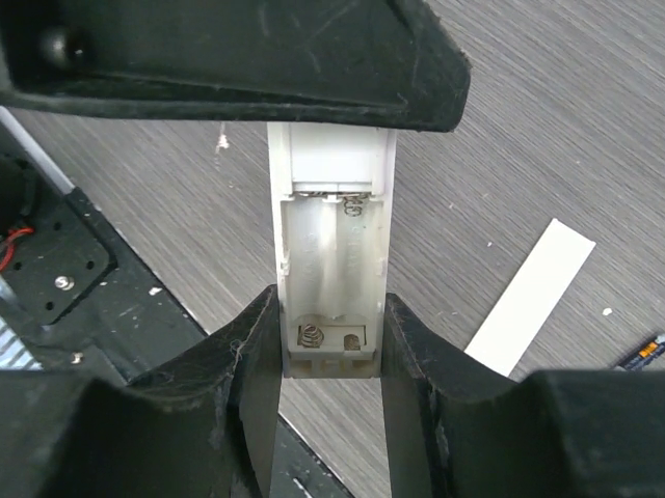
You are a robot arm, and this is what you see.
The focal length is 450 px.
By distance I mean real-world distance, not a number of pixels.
[INFO] point-to-point distance point column 662, row 173–point column 527, row 137: 8.5 cm
[INFO] camera-to-point column 624, row 288 distance: 27.0 cm
[INFO] depth reading for point column 220, row 48: 8.0 cm
